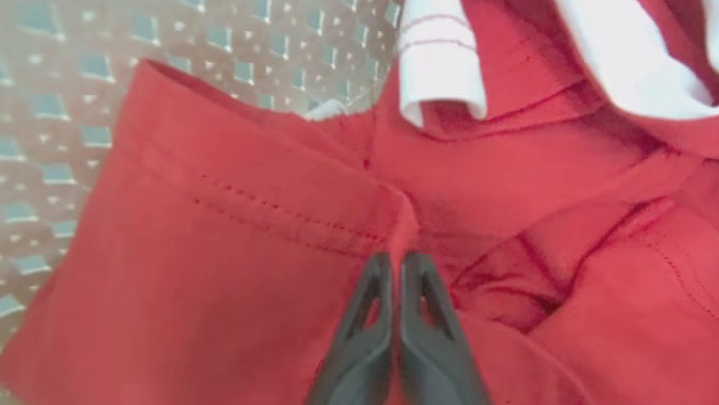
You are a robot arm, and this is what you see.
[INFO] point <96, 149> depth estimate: 12.4 centimetres.
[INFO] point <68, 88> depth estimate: 11.0 centimetres.
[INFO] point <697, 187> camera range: 14.6 centimetres.
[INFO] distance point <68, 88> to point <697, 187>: 17.4 centimetres.
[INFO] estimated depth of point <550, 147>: 13.8 centimetres.
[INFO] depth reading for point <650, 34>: 12.2 centimetres.
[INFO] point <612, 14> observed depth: 12.2 centimetres.
